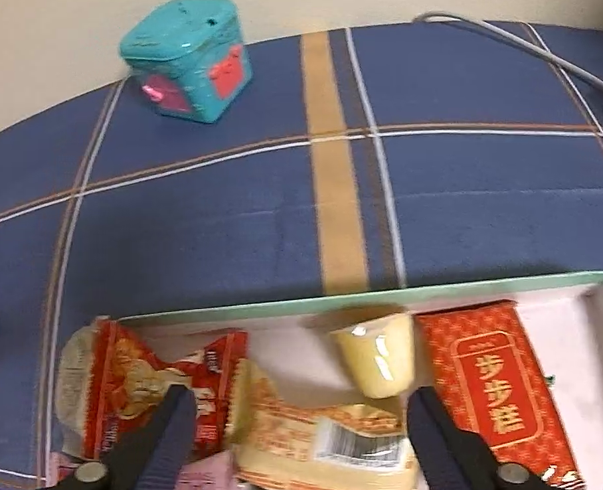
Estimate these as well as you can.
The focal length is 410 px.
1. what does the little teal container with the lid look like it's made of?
probably plastic
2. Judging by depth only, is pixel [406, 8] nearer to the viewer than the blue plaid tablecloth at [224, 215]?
no
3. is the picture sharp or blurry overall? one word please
blurry
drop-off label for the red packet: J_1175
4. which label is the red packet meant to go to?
J_1175
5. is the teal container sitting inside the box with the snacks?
no, it's on the blue cloth
